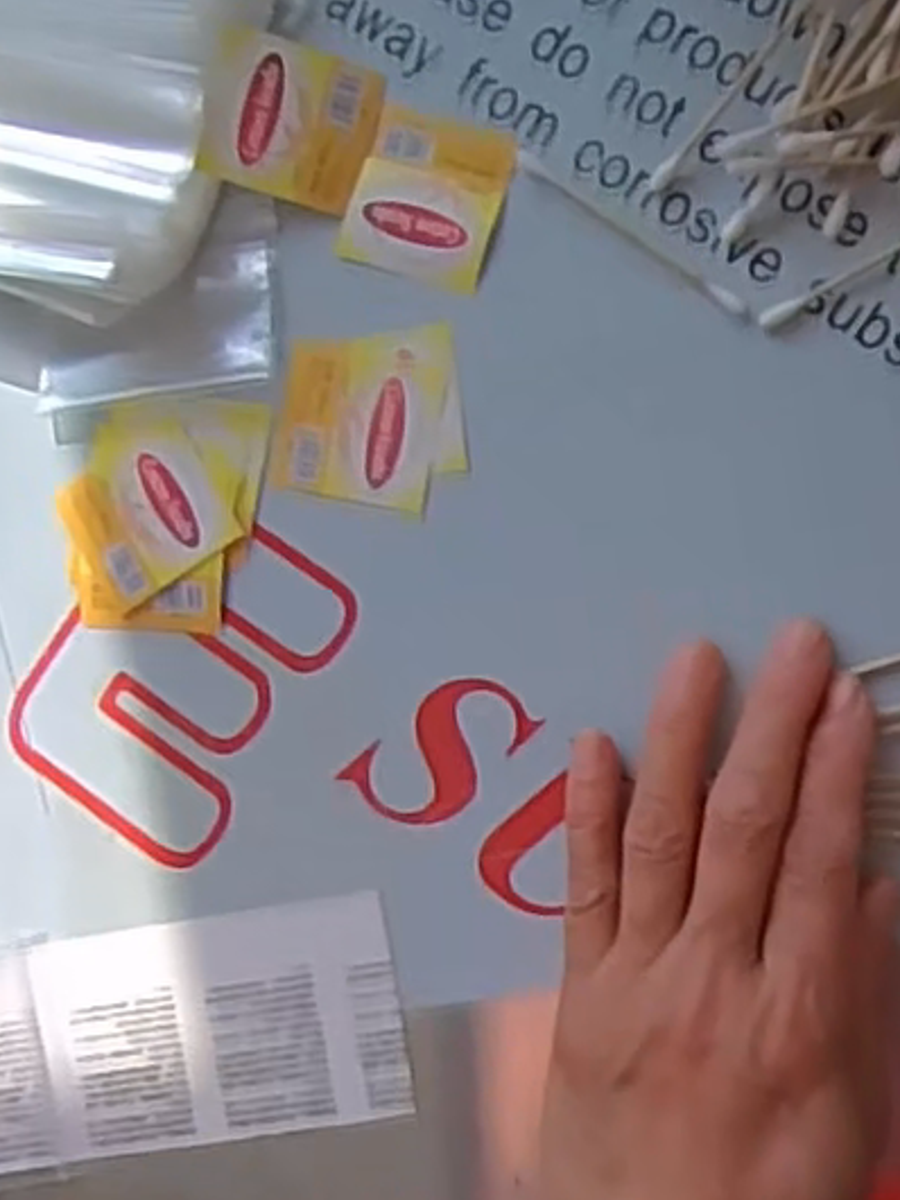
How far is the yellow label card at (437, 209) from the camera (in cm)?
36.7
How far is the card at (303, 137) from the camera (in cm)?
36.7
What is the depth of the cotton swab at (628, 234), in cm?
35.7
